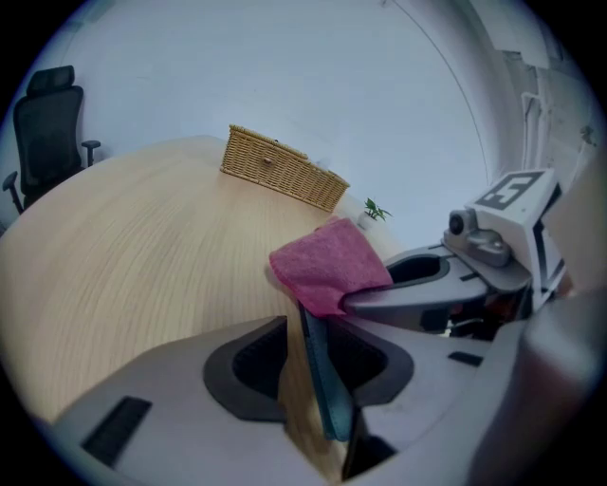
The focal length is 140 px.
shallower of pixel column 397, row 335 and pixel column 306, row 255	Pixel column 397, row 335
pixel column 362, row 308 camera depth	94 millimetres
pixel column 374, row 330 z distance from camera	78 millimetres
pixel column 428, row 189 z-depth	1017 millimetres
camera range to pixel column 359, row 302	96 millimetres
